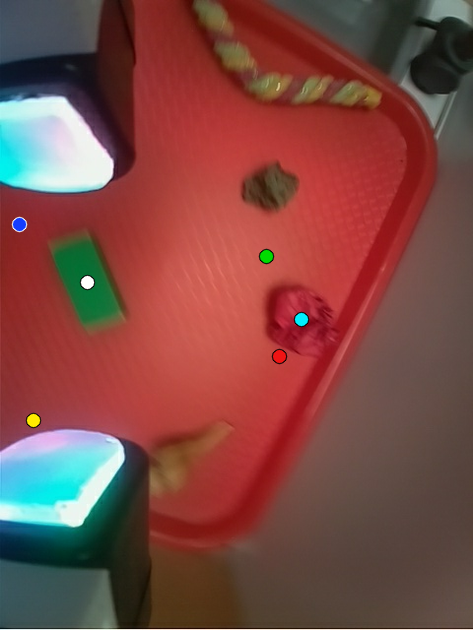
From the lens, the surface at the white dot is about 24.3 centimeters away.
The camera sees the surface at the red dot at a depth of 28.5 centimeters.
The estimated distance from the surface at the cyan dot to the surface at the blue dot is 23.0 centimeters.
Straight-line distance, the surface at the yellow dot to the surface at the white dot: 13.0 centimeters.
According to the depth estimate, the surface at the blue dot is 23.3 centimeters from the camera.
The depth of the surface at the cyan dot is 27.0 centimeters.
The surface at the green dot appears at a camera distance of 26.7 centimeters.
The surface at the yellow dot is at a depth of 26.2 centimeters.
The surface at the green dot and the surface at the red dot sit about 8.8 centimeters from each other.
